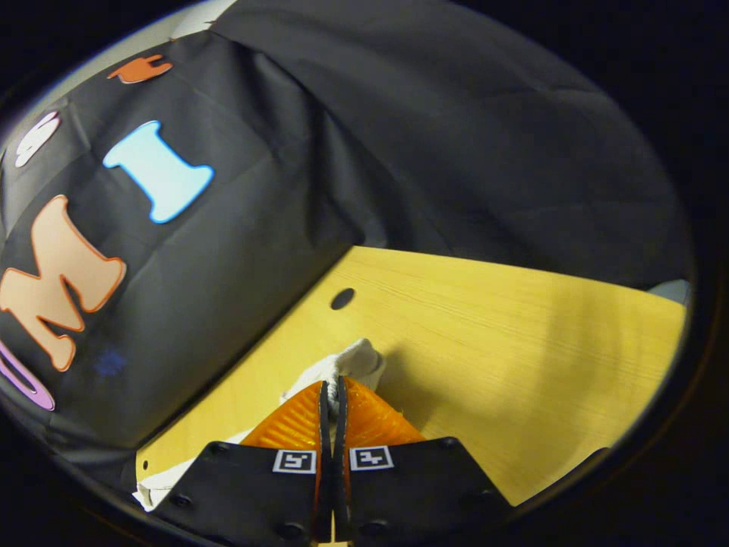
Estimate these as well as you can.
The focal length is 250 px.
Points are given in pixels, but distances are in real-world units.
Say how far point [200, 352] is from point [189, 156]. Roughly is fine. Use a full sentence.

From point [200, 352] to point [189, 156] it is 19 inches.

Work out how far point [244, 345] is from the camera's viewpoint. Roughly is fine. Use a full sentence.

The camera is separated from point [244, 345] by 18 inches.

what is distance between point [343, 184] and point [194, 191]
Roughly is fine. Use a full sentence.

The straight-line distance between point [343, 184] and point [194, 191] is 14 inches.

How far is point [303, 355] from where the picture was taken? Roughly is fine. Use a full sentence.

The camera is separated from point [303, 355] by 14 inches.

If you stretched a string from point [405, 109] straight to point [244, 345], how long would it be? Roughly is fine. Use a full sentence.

The Euclidean distance from point [405, 109] to point [244, 345] measures 28 inches.

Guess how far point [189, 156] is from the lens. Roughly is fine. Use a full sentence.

The picture puts point [189, 156] at a depth of 14 inches.

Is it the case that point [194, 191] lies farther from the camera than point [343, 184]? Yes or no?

No.

